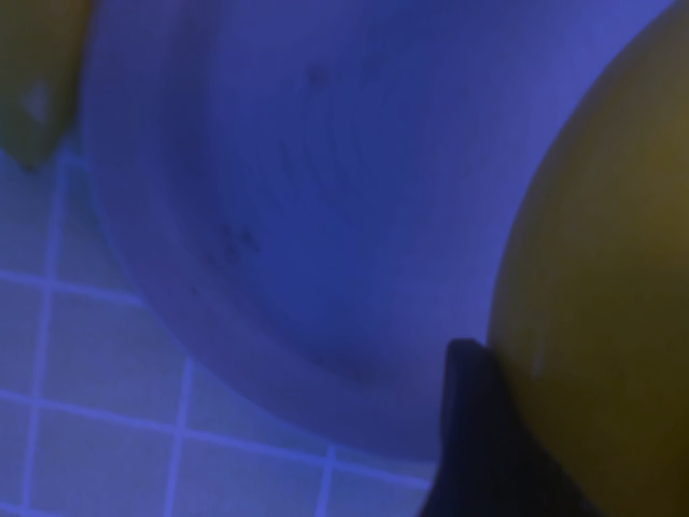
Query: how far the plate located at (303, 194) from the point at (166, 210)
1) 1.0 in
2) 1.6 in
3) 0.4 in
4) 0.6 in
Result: 2
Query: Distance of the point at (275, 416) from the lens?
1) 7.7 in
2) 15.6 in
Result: 1
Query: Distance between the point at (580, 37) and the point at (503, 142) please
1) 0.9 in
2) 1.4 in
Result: 2
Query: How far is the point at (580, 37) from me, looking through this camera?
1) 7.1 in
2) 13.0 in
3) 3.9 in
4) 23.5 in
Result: 1
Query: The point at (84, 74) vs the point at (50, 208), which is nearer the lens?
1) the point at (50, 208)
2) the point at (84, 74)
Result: 2
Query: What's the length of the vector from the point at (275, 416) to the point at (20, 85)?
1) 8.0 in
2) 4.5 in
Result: 2
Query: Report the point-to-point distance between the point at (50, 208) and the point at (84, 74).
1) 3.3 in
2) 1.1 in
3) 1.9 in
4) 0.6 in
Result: 3
